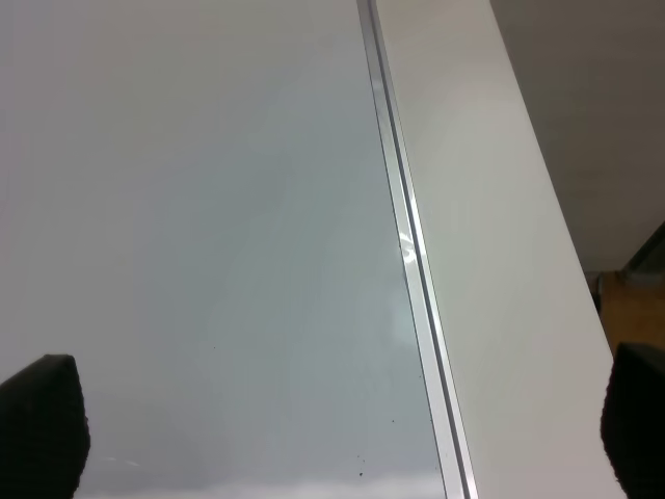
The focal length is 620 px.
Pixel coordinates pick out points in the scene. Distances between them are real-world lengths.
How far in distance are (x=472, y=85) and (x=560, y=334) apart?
0.24m

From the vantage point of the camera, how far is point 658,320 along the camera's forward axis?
1156 mm

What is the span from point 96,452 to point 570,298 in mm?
311

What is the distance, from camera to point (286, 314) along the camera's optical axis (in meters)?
0.40

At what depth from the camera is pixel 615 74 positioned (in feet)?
2.53

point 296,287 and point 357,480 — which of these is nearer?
point 357,480

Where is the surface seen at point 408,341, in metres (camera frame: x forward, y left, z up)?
(0.395, -0.050, -0.056)

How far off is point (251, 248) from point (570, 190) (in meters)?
0.69

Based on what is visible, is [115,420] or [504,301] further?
[504,301]

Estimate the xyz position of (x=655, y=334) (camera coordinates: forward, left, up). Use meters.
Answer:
(1.142, -0.587, -0.146)

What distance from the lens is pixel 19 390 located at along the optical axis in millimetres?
99

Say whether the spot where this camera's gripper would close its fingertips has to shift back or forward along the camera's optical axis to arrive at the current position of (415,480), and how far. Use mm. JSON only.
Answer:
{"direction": "forward", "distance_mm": 225}

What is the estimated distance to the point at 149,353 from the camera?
0.37 meters

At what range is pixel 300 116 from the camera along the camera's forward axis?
0.50 meters

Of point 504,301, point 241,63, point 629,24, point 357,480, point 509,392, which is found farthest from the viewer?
point 629,24

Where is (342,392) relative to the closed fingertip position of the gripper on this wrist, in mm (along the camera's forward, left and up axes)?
(251, -3, -52)

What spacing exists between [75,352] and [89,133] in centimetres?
18.1

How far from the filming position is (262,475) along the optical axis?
338mm

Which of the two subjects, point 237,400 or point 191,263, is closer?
point 237,400

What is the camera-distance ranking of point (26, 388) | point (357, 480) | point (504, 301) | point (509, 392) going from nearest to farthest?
1. point (26, 388)
2. point (357, 480)
3. point (509, 392)
4. point (504, 301)

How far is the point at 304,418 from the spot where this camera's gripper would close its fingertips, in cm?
24.8

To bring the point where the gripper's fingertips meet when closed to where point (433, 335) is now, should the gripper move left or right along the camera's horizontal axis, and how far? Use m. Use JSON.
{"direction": "right", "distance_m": 0.062}

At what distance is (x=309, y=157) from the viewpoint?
18.81 inches

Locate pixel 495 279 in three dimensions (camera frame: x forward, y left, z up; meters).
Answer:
(0.430, -0.113, -0.018)

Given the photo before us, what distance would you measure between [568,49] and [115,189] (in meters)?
0.56

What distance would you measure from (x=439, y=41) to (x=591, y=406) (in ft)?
1.16

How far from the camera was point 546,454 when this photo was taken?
361 mm
